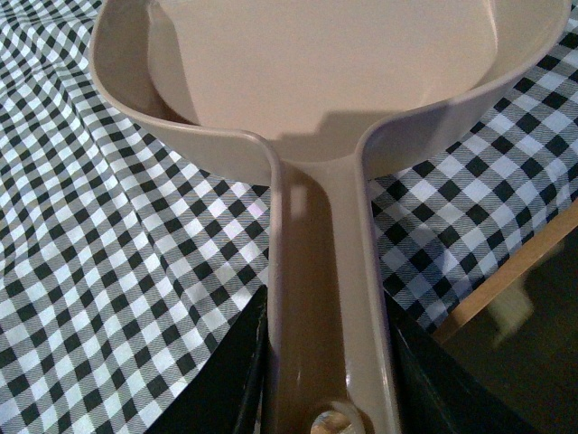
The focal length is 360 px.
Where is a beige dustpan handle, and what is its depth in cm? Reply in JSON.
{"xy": [330, 362], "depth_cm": 9.1}
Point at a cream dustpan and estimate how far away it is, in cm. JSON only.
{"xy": [310, 99], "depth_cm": 18.4}
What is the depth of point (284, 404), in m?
0.08
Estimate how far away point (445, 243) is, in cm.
20.1
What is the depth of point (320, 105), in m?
0.18
